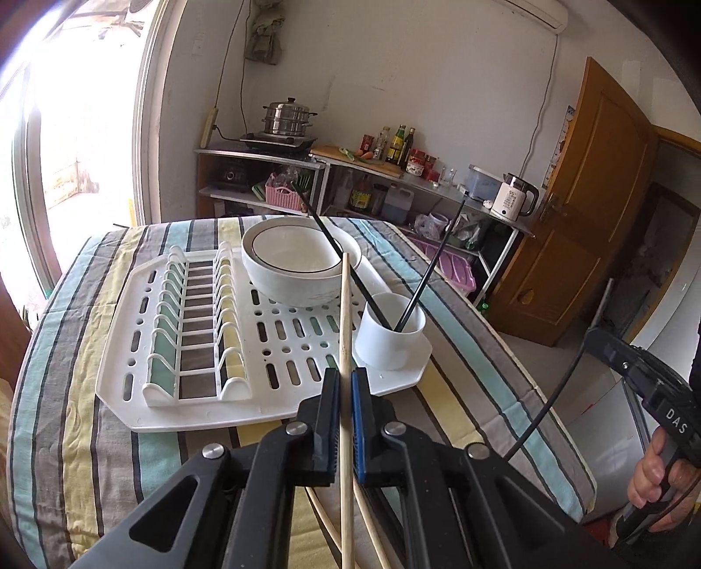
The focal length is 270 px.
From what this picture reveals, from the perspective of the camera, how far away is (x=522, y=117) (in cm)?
109.2

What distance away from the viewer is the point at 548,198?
1072 millimetres

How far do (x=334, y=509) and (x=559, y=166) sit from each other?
165.7cm

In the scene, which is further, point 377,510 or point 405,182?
point 405,182

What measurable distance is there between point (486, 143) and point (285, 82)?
1319 millimetres

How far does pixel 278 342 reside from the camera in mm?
306

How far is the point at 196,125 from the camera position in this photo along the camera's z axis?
100.9 centimetres

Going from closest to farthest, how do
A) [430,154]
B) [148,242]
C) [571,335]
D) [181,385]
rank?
[181,385] → [148,242] → [430,154] → [571,335]

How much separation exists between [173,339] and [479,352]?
42.6 cm

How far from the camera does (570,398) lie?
135.0 centimetres

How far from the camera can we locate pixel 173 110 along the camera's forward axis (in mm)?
807

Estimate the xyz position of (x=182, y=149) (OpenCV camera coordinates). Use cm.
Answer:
(-84.3, -80.5, 101.4)

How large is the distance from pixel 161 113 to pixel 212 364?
1.26m

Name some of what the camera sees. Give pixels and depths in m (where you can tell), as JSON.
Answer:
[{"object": "white ceramic bowl", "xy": [289, 272], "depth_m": 0.294}, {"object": "striped tablecloth", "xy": [79, 438]}, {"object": "white slotted plastic drying rack", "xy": [132, 350], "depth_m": 0.231}, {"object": "pale wooden chopstick", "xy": [345, 315]}, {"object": "white cylindrical utensil cup", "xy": [390, 337], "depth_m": 0.271}]

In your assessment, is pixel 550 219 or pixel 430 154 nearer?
pixel 550 219

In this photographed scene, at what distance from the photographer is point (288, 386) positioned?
0.865 feet

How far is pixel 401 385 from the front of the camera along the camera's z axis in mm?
281

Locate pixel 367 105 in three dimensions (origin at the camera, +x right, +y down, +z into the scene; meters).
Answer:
(0.122, -1.211, 1.290)
